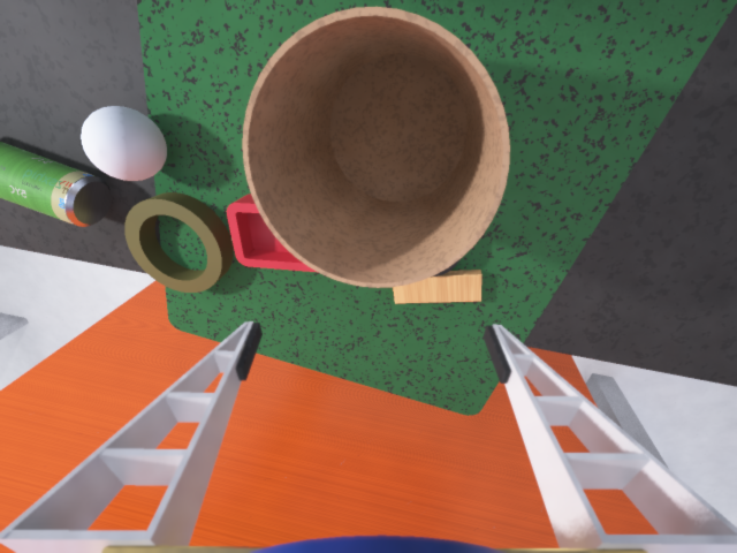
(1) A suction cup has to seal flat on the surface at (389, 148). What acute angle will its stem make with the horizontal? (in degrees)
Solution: 90°
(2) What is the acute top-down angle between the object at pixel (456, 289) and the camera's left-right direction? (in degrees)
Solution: 8°
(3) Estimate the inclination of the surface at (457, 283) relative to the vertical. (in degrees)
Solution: 90°
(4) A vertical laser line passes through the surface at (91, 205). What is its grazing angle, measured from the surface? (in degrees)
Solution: 0°
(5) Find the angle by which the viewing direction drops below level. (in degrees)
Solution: 59°
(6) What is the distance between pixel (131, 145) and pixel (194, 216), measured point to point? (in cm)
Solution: 7.6 centimetres
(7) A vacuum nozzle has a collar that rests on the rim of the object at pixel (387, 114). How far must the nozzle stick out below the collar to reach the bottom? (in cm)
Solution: 14.2 centimetres
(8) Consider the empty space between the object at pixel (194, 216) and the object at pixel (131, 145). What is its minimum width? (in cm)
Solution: 2.1 centimetres
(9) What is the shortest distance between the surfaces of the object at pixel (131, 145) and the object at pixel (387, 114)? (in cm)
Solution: 14.5 centimetres
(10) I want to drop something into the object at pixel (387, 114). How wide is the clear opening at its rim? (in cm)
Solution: 12.1 centimetres
